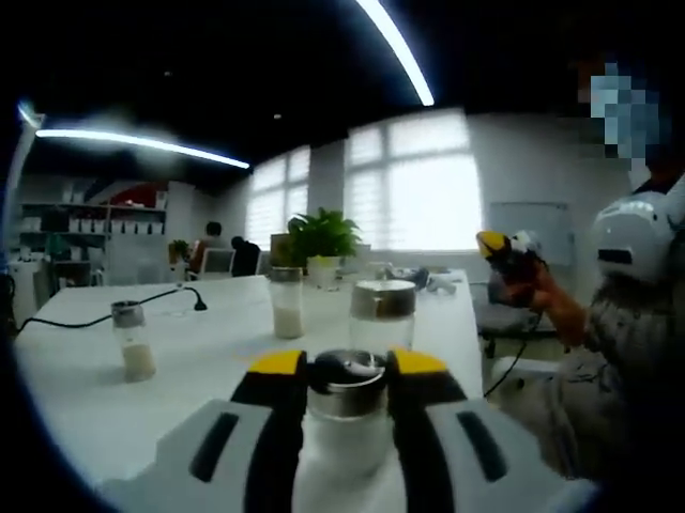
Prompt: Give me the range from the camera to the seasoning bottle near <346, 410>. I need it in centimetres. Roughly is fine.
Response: About 9 centimetres.

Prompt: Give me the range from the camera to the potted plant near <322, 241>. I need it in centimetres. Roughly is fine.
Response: About 107 centimetres.

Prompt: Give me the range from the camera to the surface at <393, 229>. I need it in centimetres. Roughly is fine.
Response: About 260 centimetres.

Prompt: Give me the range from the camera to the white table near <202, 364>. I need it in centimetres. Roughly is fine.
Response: About 22 centimetres.

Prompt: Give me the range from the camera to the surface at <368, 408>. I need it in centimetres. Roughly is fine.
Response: About 9 centimetres.

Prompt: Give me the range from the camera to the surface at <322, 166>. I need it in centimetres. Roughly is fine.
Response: About 317 centimetres.

